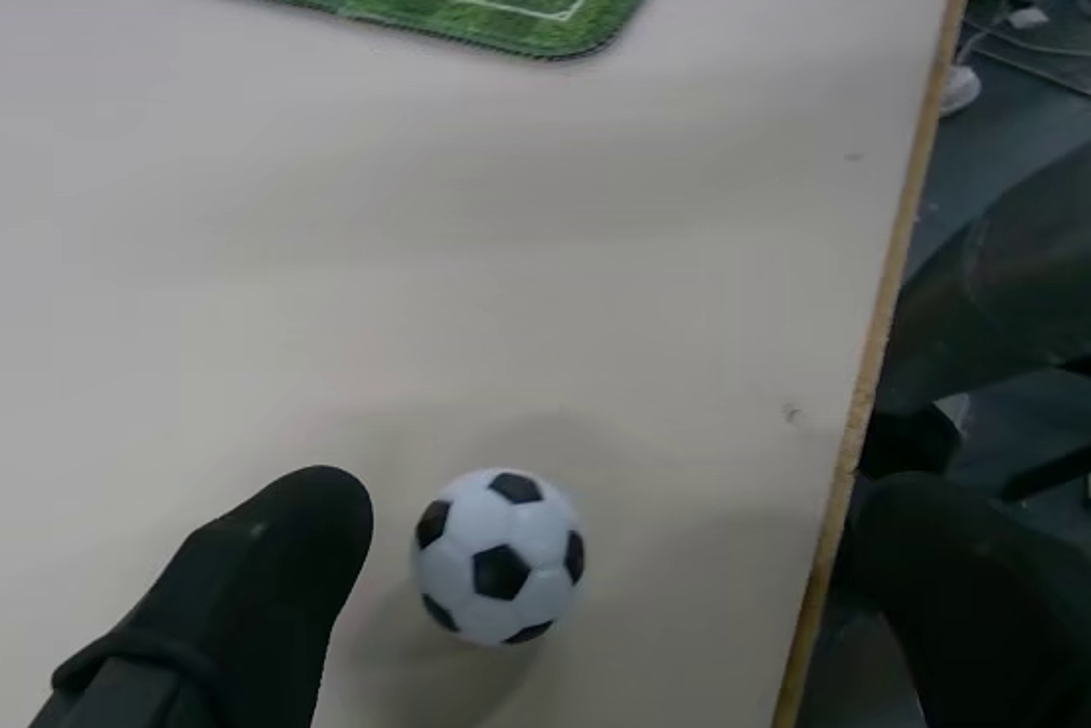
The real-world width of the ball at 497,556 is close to 2.3 cm.
